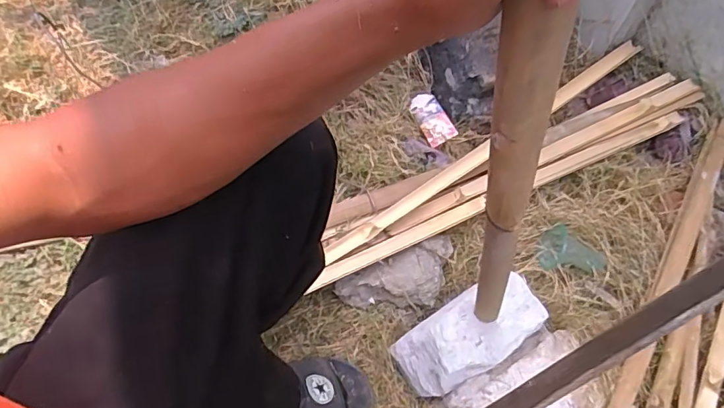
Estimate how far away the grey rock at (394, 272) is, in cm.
73.8
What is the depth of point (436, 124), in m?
0.845
